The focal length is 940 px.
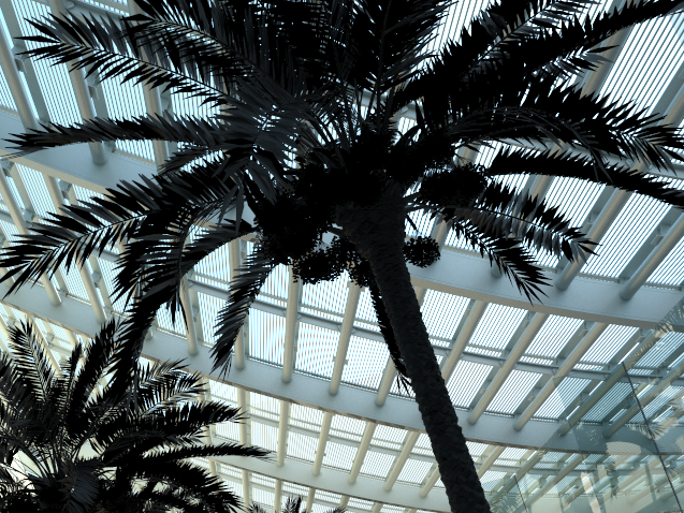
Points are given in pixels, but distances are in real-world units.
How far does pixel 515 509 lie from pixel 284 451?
15015mm

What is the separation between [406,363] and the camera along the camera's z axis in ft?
21.6

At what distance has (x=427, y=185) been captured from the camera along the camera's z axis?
22.2ft

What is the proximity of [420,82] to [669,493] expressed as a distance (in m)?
3.54

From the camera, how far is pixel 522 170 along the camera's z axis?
735 centimetres

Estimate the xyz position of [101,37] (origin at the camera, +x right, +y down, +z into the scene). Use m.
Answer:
(-1.58, -1.43, 6.60)

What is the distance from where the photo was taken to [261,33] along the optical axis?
21.0 feet

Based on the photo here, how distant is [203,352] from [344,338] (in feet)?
12.8

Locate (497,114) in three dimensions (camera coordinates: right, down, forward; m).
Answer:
(1.07, -0.96, 6.52)

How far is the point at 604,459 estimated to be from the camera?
18.8 feet

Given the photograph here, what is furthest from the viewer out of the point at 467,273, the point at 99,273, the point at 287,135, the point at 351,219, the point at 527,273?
the point at 99,273

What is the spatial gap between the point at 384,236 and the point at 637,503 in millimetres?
2612

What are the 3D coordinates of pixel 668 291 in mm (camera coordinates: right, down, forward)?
(4750, 493, 13402)

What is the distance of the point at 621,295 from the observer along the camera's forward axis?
1326 cm

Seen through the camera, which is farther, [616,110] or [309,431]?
[309,431]

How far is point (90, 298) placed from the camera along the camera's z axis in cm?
1802

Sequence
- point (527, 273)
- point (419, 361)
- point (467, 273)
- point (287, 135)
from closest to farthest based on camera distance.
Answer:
point (287, 135)
point (419, 361)
point (527, 273)
point (467, 273)

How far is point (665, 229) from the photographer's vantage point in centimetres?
1213

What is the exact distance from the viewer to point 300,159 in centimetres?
927

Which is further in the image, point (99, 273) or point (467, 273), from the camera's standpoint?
point (99, 273)

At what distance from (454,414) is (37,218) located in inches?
479

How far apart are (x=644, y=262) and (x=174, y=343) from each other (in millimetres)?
9938

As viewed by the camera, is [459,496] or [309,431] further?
[309,431]
